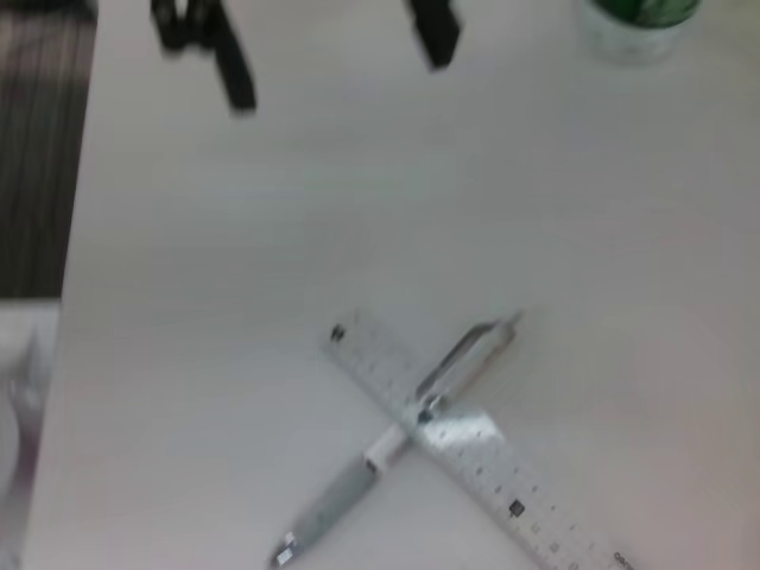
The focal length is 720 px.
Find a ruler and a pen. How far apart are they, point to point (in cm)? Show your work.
Ruler: at (463, 439), depth ≈ 29.3 cm
Pen: at (487, 339), depth ≈ 31.0 cm
Offset across the image ≈ 4.2 cm
Depth offset = 31.0 − 29.3 = 1.7 cm
Straight-line distance = √(offset across the image² + depth offset²) = √(4.2² + 1.7²) = 4.5 cm
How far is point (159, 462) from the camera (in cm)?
29.1
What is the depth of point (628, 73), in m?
0.38
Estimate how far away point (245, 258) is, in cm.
32.7
